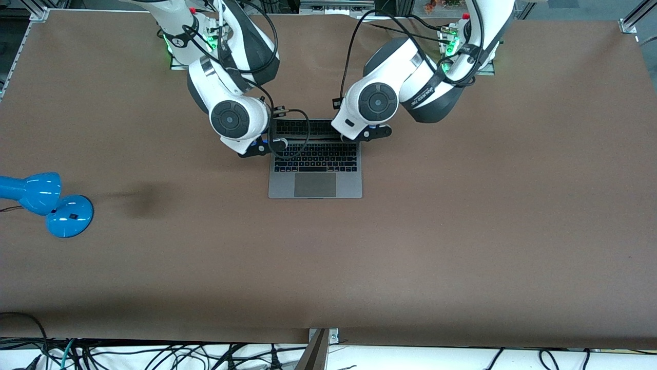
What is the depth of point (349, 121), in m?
0.734
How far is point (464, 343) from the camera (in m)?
0.954
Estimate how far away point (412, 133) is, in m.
1.169
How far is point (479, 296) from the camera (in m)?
0.996
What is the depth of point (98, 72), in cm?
125.0
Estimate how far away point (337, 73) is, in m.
1.231
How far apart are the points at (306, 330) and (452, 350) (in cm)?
42.2
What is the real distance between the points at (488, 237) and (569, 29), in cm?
93.1
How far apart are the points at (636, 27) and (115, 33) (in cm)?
205.0
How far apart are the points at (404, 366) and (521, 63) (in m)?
1.144
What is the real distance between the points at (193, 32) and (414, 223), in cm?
99.3
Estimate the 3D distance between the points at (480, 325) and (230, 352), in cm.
71.3
